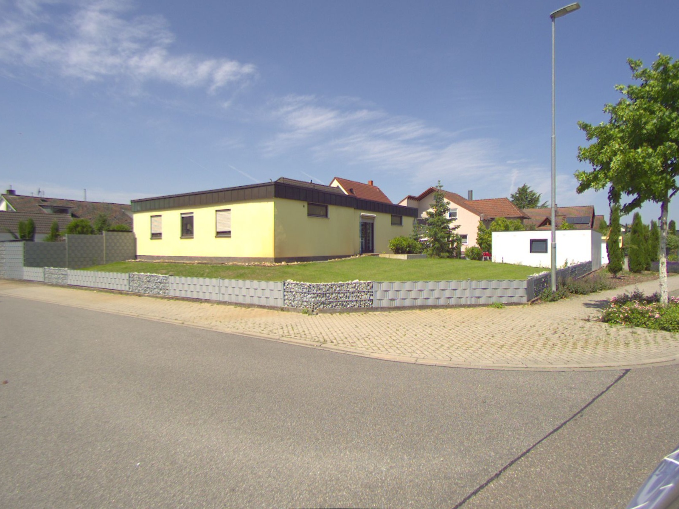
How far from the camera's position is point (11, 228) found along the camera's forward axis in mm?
34762

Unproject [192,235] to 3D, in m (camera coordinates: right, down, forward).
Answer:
(-7.85, -0.99, 22.40)

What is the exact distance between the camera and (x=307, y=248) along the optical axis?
67.1 feet

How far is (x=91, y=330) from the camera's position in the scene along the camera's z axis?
337 inches

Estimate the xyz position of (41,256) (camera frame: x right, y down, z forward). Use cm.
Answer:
(-1522, 10, 2150)

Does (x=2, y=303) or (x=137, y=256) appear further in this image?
(x=137, y=256)

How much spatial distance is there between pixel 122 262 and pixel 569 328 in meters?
22.5

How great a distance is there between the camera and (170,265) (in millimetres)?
20201

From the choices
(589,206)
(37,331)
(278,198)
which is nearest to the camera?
(37,331)

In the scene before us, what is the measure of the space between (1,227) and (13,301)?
19.3 m

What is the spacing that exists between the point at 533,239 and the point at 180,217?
21947 mm

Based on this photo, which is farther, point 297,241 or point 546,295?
point 297,241

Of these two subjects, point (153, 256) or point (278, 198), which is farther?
point (153, 256)

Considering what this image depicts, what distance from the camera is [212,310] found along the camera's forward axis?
1084 centimetres

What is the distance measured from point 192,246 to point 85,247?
634cm

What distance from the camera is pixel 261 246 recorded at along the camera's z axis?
62.8ft

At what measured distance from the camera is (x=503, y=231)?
28.9m

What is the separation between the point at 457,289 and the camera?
34.8 ft

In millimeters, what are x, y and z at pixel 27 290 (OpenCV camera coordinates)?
(-12764, 1425, 17230)

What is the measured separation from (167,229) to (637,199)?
21565 mm

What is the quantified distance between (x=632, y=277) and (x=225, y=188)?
20.0m

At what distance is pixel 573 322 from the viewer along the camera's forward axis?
342 inches

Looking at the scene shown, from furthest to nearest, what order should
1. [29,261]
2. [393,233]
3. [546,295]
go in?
[393,233], [29,261], [546,295]
